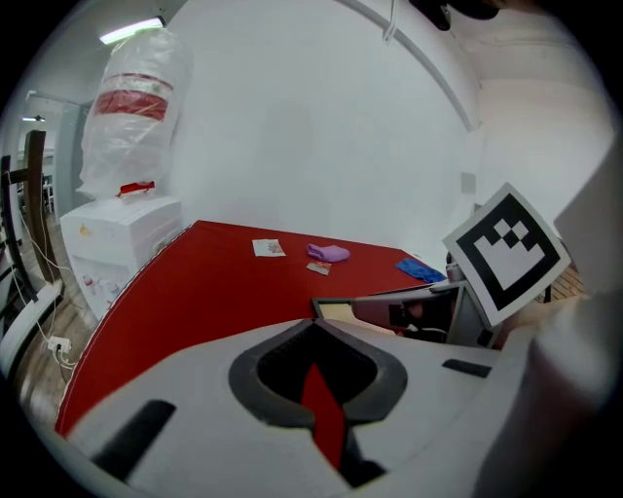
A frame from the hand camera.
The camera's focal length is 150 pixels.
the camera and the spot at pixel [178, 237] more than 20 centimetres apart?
yes
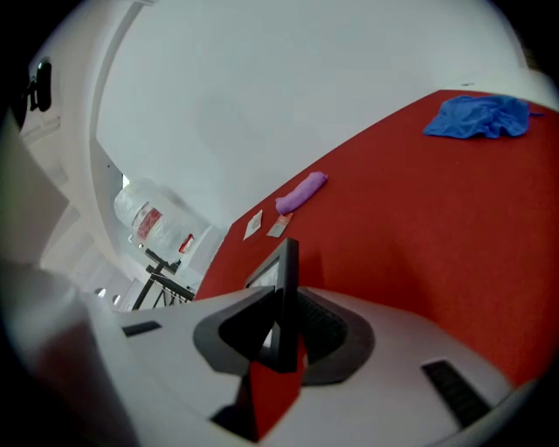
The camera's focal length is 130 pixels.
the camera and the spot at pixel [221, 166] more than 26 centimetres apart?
yes
